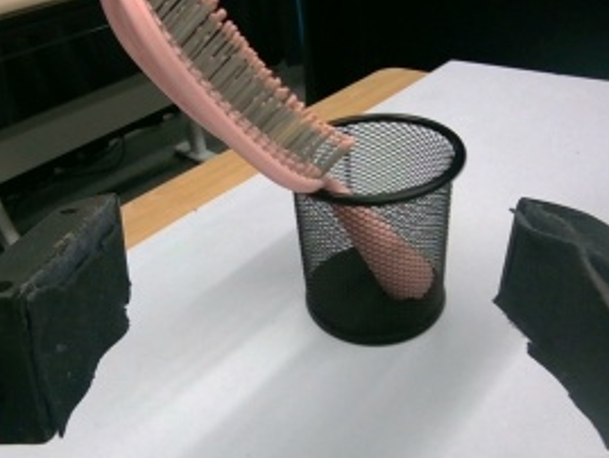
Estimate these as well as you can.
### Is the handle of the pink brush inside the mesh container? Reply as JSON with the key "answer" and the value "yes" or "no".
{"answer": "yes"}

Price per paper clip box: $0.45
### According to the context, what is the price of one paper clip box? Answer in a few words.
$0.45

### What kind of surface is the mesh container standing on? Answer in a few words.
A flat white surface

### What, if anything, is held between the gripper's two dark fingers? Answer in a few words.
Nothing

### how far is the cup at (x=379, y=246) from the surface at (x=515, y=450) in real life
About 0.108 meters

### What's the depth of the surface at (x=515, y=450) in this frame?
About 0.218 meters

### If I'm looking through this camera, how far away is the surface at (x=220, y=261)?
About 0.352 meters

